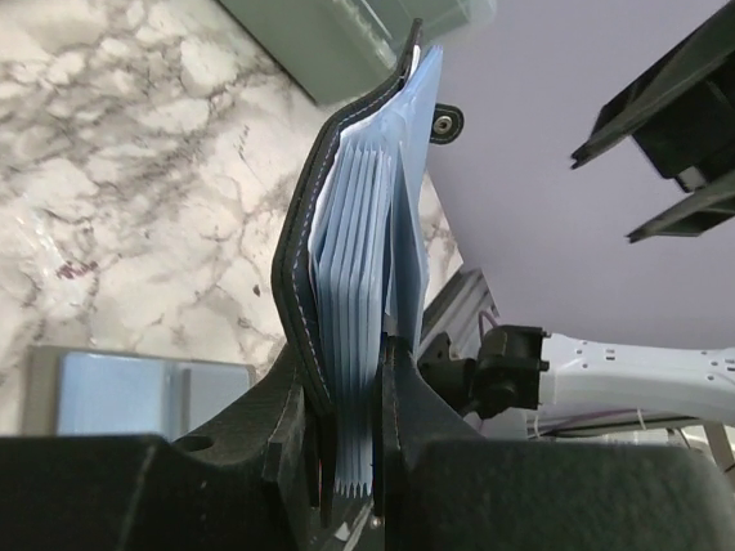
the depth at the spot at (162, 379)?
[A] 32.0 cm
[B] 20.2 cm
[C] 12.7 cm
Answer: A
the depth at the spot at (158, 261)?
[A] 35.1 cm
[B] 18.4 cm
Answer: A
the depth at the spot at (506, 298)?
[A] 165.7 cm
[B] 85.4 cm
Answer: B
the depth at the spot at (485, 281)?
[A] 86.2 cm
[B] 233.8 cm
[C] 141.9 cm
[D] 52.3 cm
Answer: A
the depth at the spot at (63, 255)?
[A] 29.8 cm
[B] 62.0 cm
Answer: A
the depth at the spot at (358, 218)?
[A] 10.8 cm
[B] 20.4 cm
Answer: A
